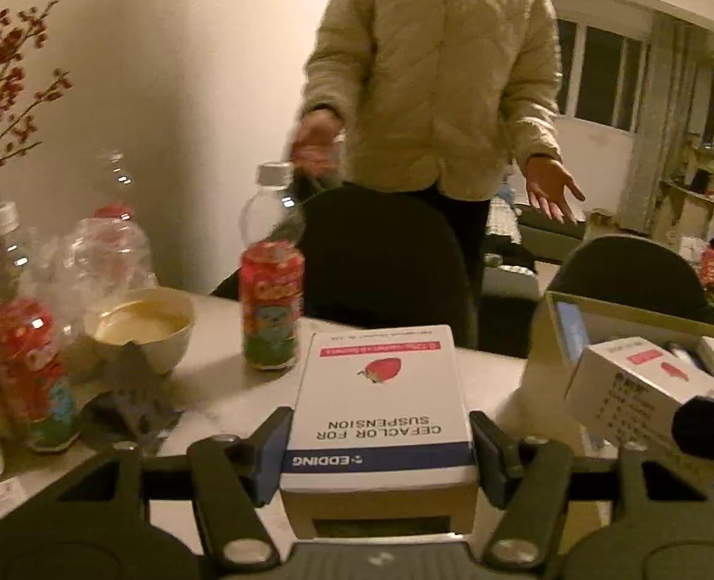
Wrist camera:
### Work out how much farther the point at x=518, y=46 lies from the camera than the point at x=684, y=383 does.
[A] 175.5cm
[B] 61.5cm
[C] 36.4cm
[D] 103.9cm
B

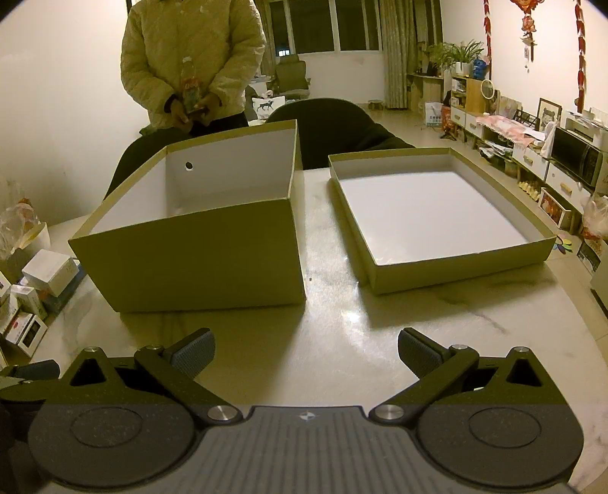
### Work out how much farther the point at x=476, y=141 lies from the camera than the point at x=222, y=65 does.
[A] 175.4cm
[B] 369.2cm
A

